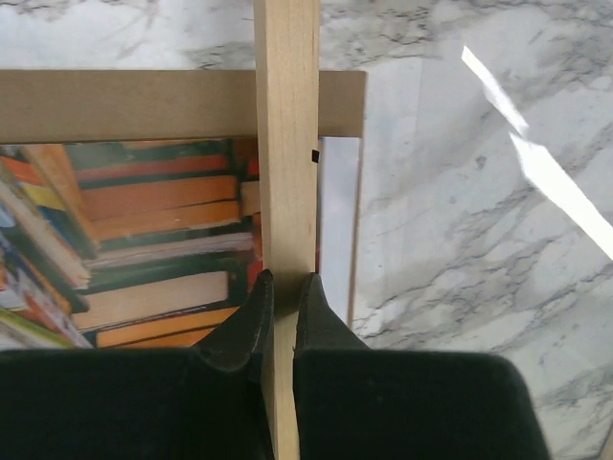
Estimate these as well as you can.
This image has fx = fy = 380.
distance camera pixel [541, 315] around 26.5 cm
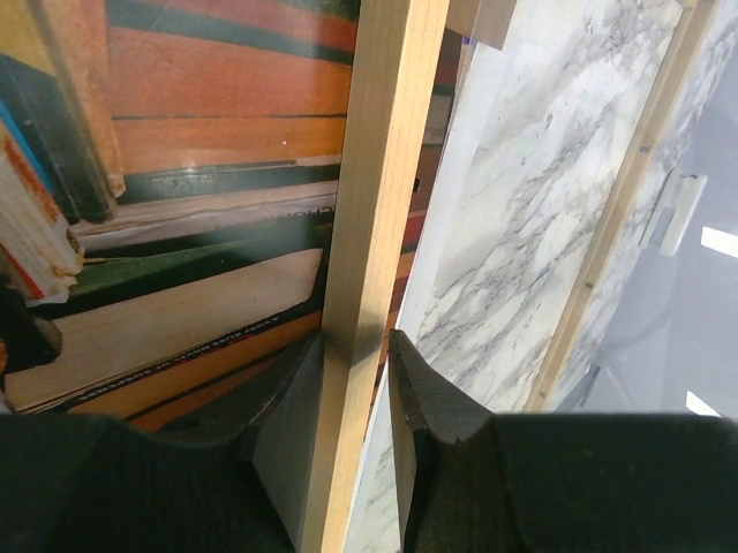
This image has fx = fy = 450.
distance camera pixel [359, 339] around 14.2 cm
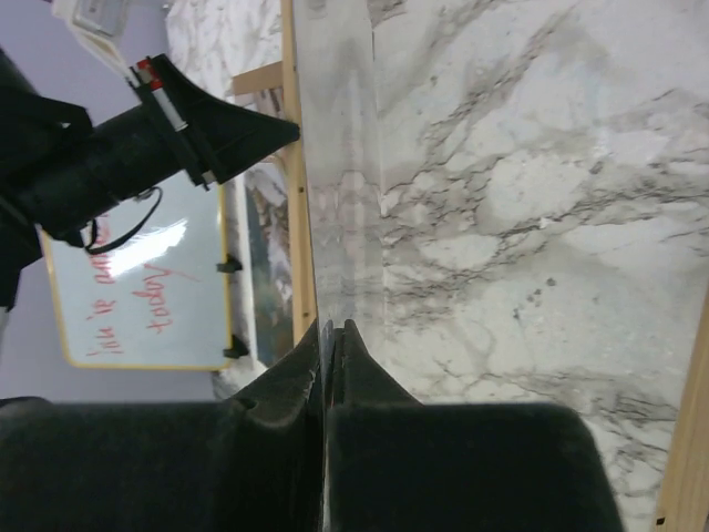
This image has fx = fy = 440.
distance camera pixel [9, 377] around 75.3 cm
